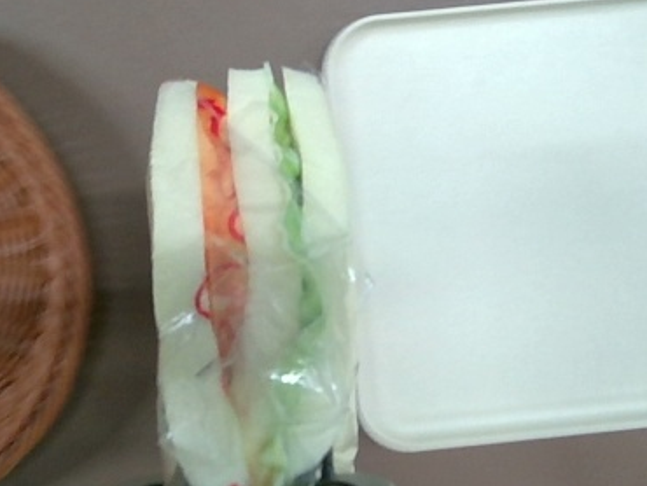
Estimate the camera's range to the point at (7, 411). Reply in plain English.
Its depth is about 40.2 cm.
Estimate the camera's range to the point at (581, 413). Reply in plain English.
Its depth is about 43.0 cm.
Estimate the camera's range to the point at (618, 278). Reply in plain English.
Its depth is about 41.4 cm.
